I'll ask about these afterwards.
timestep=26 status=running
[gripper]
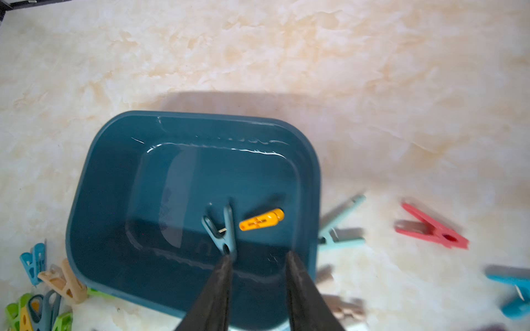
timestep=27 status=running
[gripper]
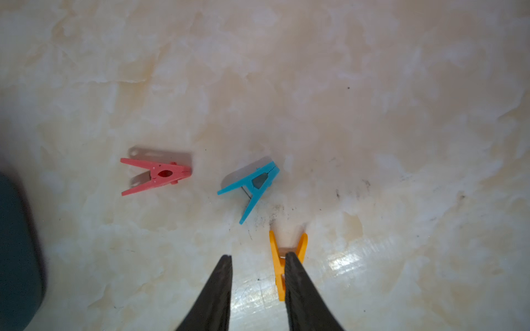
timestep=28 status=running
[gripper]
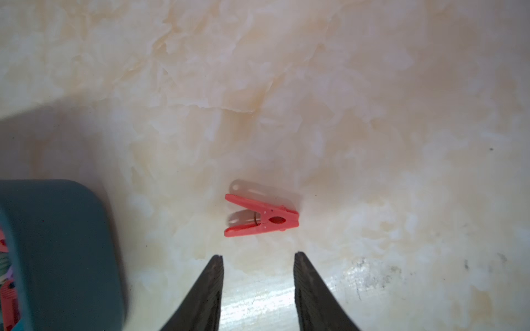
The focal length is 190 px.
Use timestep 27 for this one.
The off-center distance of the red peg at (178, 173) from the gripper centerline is 7 cm left.
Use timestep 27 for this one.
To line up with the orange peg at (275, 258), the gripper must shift right.
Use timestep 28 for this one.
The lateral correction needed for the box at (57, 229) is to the left.
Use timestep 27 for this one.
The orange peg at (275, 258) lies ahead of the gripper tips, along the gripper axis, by 3 cm.
